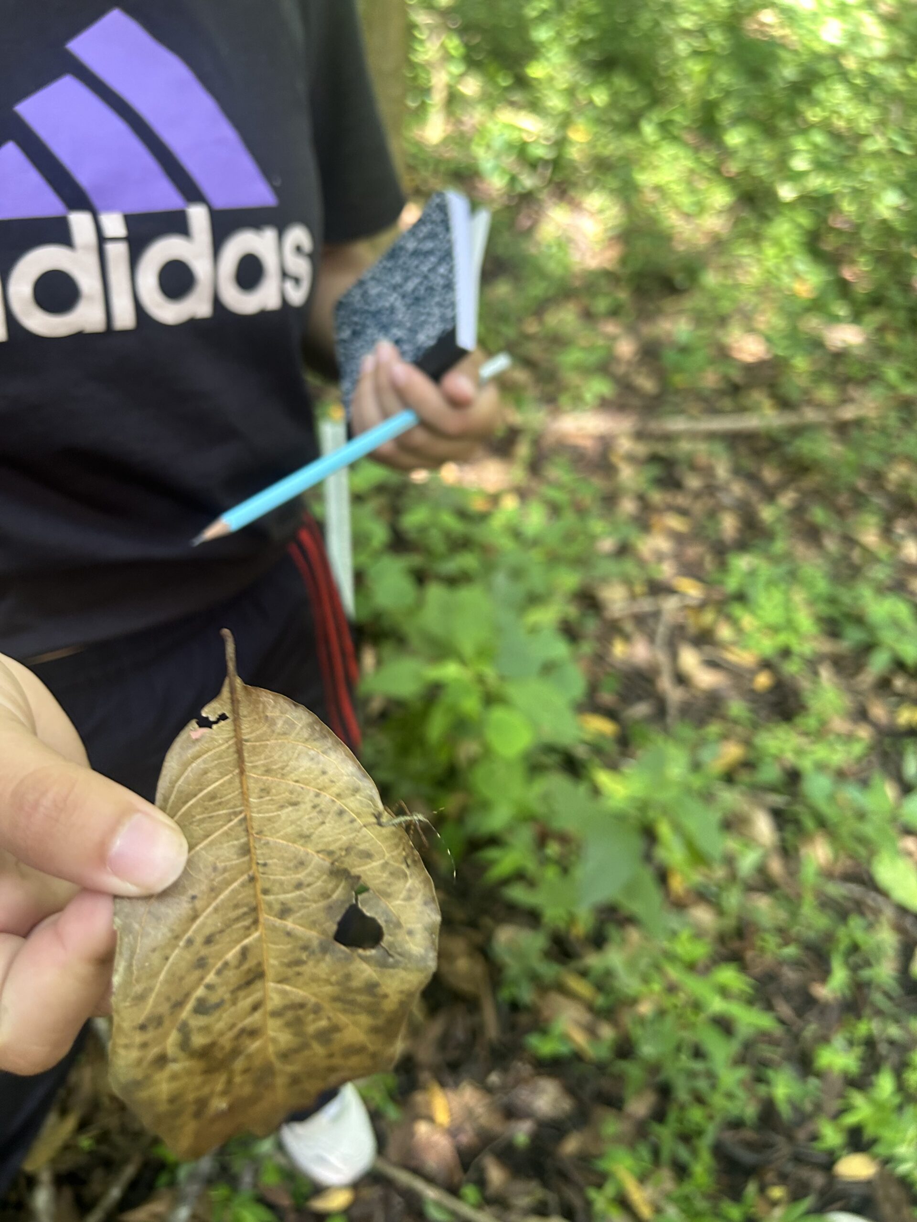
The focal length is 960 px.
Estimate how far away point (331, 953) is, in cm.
27.0
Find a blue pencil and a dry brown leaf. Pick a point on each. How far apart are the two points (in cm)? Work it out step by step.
Blue pencil: at (325, 467), depth ≈ 42.6 cm
Dry brown leaf: at (268, 930), depth ≈ 26.5 cm
Offset in the image plane ≈ 15.1 cm
Depth offset = 42.6 - 26.5 = 16.1 cm
Distance = sqrt(offset in the image plane^2 + depth offset^2) = sqrt(15.1^2 + 16.1^2) = 22.1 cm
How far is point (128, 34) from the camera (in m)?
0.39
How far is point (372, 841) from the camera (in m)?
0.27
